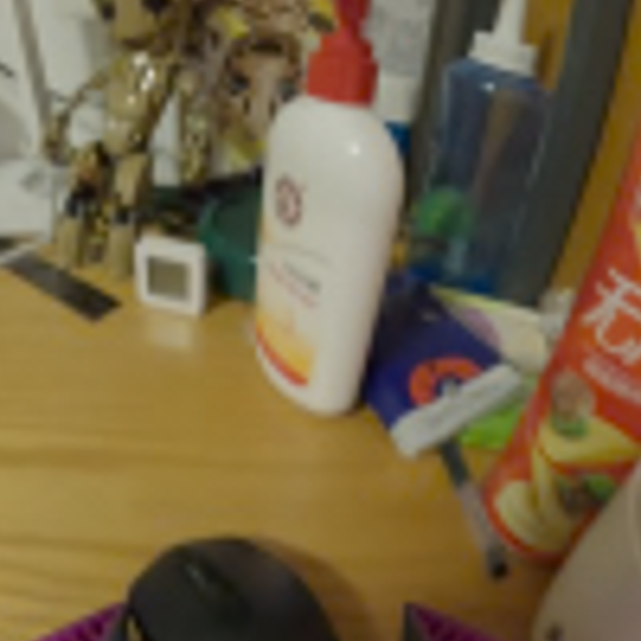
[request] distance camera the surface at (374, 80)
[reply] About 21.1 cm
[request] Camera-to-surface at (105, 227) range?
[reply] About 35.8 cm
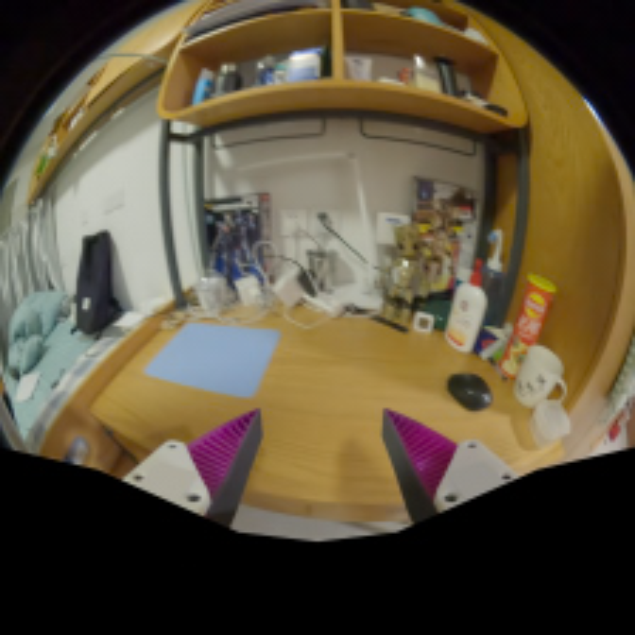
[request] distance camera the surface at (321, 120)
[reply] About 54.0 cm
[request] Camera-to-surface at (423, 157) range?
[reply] About 55.2 cm
